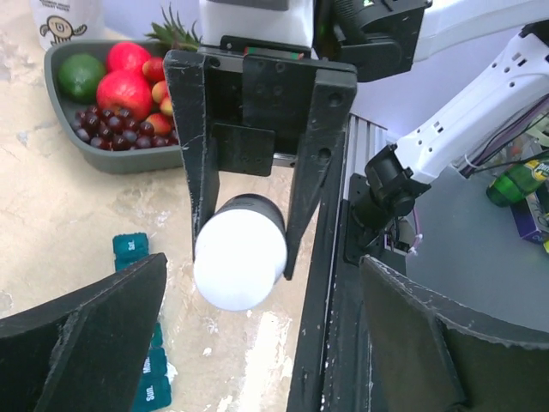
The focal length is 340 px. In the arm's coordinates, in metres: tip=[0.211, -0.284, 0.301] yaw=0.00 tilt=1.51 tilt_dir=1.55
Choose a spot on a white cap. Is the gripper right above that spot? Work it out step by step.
White cap: pixel (240, 262)
Going straight down, the gripper lands at: (258, 270)
Error right in the image ~ -0.009 m
Error up in the image ~ 0.002 m
Image right, in the arm's axes = (cos(yaw), sin(yaw)) = (cos(0.00), sin(0.00)) = (1.000, 0.000)
Image up, in the arm's axes = (-sin(yaw), cos(yaw)) = (0.000, 1.000)
Move = error right * image right + error up * image up = -0.009 * (1.000, 0.000) + 0.002 * (0.000, 1.000) = (-0.009, 0.002) m
Target = tip + move = (0.211, -0.284) + (-0.009, 0.002) = (0.202, -0.282) m
Length of the move = sqrt((-0.009)**2 + 0.002**2) = 0.009 m
Lined up (within 0.02 m)? 0.009 < 0.02, so yes
